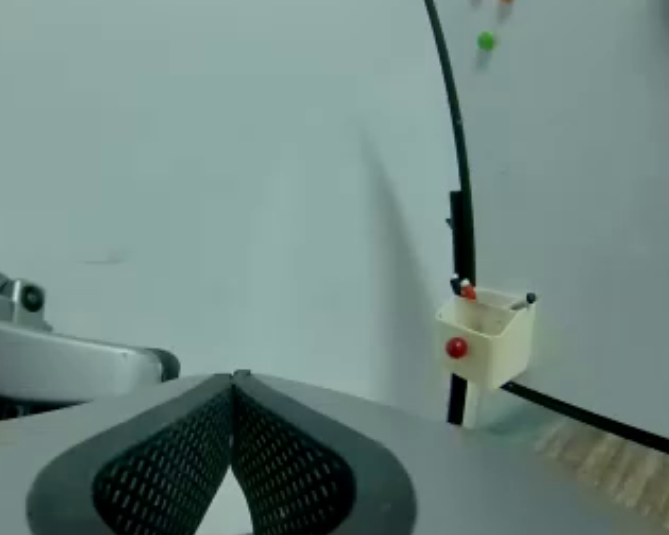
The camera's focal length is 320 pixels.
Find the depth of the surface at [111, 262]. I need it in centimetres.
About 62.6 centimetres from the camera.

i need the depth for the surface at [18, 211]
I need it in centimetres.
I'd say 49.3 centimetres.

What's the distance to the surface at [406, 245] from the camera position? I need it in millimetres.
1082 millimetres from the camera.

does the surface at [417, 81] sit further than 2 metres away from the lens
nope

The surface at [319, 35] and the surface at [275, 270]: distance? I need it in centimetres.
Around 73.3 centimetres.

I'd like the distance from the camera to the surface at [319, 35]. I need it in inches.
Roughly 33.1 inches.

